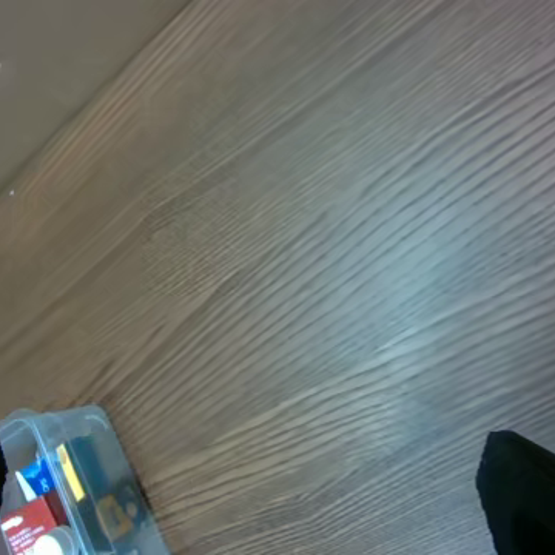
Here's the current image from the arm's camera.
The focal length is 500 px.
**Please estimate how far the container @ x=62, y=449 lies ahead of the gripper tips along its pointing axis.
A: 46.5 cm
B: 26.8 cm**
B

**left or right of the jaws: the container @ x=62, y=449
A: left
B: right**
A

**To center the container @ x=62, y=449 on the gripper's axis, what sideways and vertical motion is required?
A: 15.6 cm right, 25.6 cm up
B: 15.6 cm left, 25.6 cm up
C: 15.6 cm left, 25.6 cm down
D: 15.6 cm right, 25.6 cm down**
C

